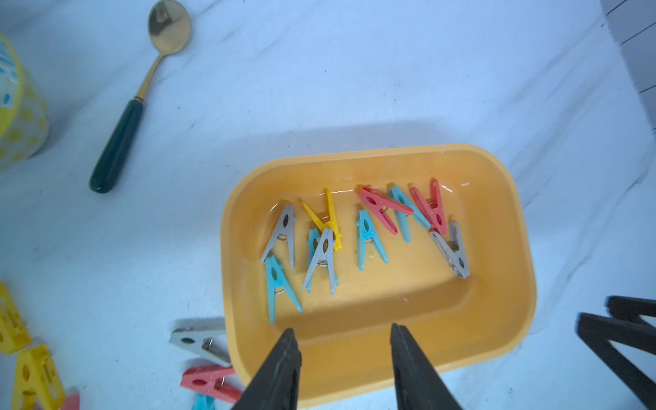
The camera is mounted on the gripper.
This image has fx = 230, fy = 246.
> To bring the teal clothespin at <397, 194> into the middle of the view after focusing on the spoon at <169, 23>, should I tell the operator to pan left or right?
right
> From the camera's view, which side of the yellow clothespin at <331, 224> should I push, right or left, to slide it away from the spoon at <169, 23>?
left
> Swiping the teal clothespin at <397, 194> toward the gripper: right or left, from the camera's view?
left
